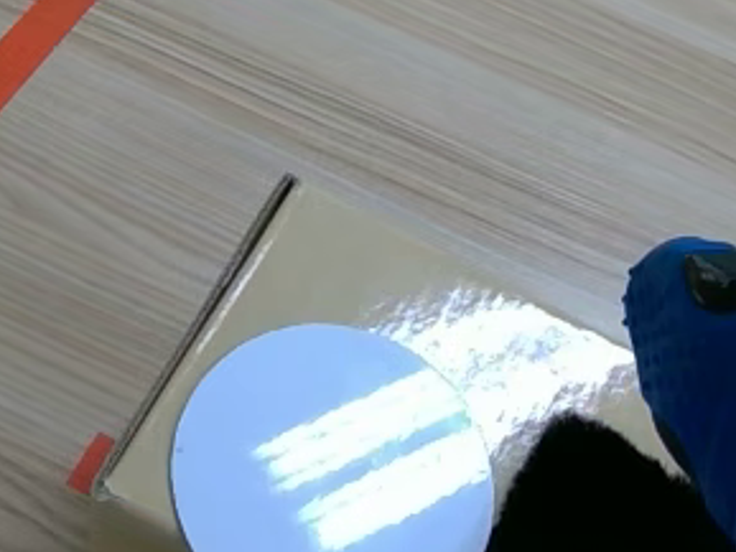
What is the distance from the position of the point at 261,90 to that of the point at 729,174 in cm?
20.9

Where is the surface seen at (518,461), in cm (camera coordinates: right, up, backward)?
(3.5, -4.3, -23.5)

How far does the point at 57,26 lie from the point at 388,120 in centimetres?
14.3

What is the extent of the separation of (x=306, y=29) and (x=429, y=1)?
0.064 m

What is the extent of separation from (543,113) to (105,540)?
284mm

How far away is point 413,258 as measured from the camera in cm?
25.5

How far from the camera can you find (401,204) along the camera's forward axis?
39.5cm

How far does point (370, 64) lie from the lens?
43.3cm

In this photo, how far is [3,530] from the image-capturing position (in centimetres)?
29.8

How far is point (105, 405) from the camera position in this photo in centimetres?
32.7

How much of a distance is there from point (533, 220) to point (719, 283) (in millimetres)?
310

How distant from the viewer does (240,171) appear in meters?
0.387

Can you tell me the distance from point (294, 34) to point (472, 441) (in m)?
0.251

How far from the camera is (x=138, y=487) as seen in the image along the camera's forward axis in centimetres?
21.2

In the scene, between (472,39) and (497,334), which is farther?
(472,39)

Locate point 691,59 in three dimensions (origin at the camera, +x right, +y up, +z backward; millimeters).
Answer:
(154, 104, -481)

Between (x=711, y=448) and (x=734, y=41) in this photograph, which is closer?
(x=711, y=448)

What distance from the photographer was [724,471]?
0.099m

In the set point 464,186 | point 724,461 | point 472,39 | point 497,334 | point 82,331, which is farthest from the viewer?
point 472,39

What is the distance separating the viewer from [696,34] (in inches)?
19.34

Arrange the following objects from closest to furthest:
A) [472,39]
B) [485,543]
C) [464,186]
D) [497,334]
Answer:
[485,543] → [497,334] → [464,186] → [472,39]

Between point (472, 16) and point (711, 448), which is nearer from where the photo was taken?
point (711, 448)

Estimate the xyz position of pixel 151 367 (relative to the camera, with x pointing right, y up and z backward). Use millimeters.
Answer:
(-74, -31, -338)
